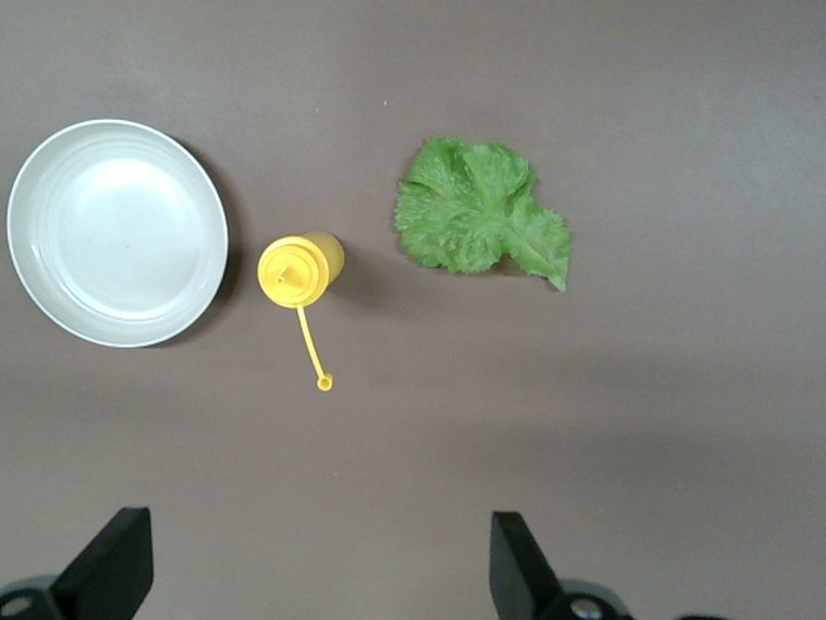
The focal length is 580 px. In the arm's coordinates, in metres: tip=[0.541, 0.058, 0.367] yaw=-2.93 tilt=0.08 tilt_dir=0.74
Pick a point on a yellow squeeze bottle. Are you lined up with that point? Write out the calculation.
Yellow squeeze bottle: at (298, 270)
Spot straight below the gripper: (375, 316)
Error right in the image ≈ -0.044 m
Error up in the image ≈ 0.054 m
Image right, in the arm's axes = (cos(yaw), sin(yaw)) = (cos(-2.93), sin(-2.93)) = (-0.978, -0.210)
Image up, in the arm's axes = (-sin(yaw), cos(yaw)) = (0.210, -0.978)
Move = error right · image right + error up · image up = -0.044 · (-0.978, -0.210) + 0.054 · (0.210, -0.978) = (0.054, -0.044) m
Target = tip + move = (0.541, 0.058) + (0.054, -0.044) = (0.595, 0.014) m
Distance to move = √(0.054² + (-0.044)²) = 0.070 m
Lined up (within 0.02 m)? 0.070 ≥ 0.02, so no
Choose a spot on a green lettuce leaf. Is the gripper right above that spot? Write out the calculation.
Green lettuce leaf: at (481, 225)
Spot straight below the gripper: (375, 316)
Error right in the image ≈ 0.091 m
Error up in the image ≈ 0.081 m
Image right, in the arm's axes = (cos(yaw), sin(yaw)) = (cos(-2.93), sin(-2.93)) = (-0.978, -0.210)
Image up, in the arm's axes = (-sin(yaw), cos(yaw)) = (0.210, -0.978)
Move = error right · image right + error up · image up = 0.091 · (-0.978, -0.210) + 0.081 · (0.210, -0.978) = (-0.072, -0.098) m
Target = tip + move = (0.541, 0.058) + (-0.072, -0.098) = (0.469, -0.040) m
Distance to move = √((-0.072)² + (-0.098)²) = 0.122 m
Lined up (within 0.02 m)? 0.122 ≥ 0.02, so no
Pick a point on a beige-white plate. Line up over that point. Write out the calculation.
Beige-white plate: at (115, 231)
Spot straight below the gripper: (375, 316)
Error right in the image ≈ -0.236 m
Error up in the image ≈ 0.079 m
Image right, in the arm's axes = (cos(yaw), sin(yaw)) = (cos(-2.93), sin(-2.93)) = (-0.978, -0.210)
Image up, in the arm's axes = (-sin(yaw), cos(yaw)) = (0.210, -0.978)
Move = error right · image right + error up · image up = -0.236 · (-0.978, -0.210) + 0.079 · (0.210, -0.978) = (0.247, -0.028) m
Target = tip + move = (0.541, 0.058) + (0.247, -0.028) = (0.788, 0.030) m
Distance to move = √(0.247² + (-0.028)²) = 0.249 m
Lined up already (within 0.02 m)? 0.249 ≥ 0.02, so no
